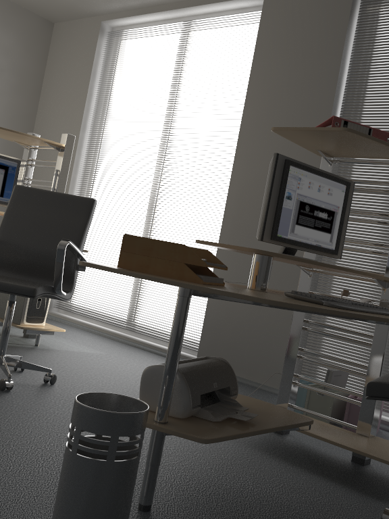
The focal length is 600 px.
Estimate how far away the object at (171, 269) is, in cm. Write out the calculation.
Edges: (118, 260), (222, 279)
Real span ≈ 36.5 cm
Span in pixels = sqrt((222 - 118)^2 + (279 - 260)^2) = 106 px
Depth = focal length * real span / span in pixels = 600 * 36.5 / 106 = 206.6 cm
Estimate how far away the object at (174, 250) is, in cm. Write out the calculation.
Edges: (120, 248), (226, 265)
Real span ≈ 36.9 cm
Span in pixels = sqrt((226 - 120)^2 + (265 - 248)^2) = 107 px
Depth = focal length * real span / span in pixels = 600 * 36.9 / 107 = 206.9 cm
